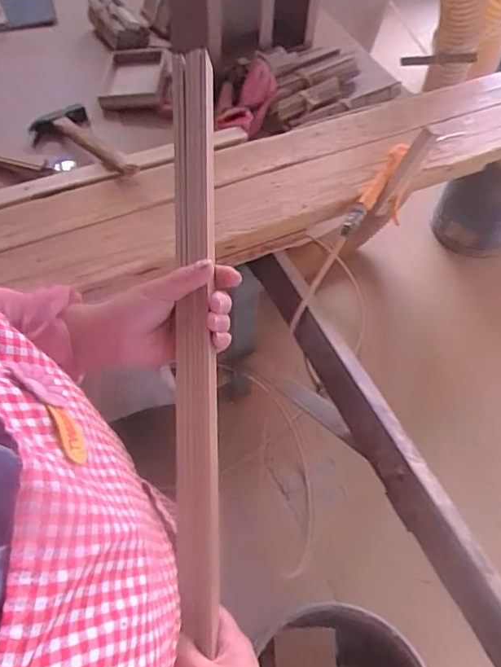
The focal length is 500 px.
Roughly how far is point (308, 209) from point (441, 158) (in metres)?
0.273

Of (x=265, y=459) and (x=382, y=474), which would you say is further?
(x=265, y=459)

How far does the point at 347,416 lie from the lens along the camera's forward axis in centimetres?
74.6

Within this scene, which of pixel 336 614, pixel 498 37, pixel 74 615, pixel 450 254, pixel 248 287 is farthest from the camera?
pixel 450 254

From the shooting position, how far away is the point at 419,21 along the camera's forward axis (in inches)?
87.88

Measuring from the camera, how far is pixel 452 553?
62.8cm

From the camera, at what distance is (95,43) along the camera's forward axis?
1.069m

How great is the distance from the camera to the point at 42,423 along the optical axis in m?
0.278

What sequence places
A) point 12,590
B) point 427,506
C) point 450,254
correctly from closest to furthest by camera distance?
point 12,590 < point 427,506 < point 450,254

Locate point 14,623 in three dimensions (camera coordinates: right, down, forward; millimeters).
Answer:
(-94, 115, 200)

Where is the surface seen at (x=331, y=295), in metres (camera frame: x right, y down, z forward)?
(0.274, -0.129, 1.696)

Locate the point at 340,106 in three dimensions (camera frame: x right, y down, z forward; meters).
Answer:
(0.165, -0.415, 0.924)

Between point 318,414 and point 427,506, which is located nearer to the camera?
point 427,506

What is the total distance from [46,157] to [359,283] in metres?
1.147

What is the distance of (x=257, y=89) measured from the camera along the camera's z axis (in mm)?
918

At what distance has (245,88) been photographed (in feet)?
2.989

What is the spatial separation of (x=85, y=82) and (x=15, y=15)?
0.265m

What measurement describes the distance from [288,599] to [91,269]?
72.4 centimetres

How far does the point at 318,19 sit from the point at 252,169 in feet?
1.737

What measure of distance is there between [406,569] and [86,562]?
1.204 m

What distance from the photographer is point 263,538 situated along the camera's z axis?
3.619ft

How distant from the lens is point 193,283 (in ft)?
1.395

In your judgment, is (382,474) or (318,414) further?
(318,414)
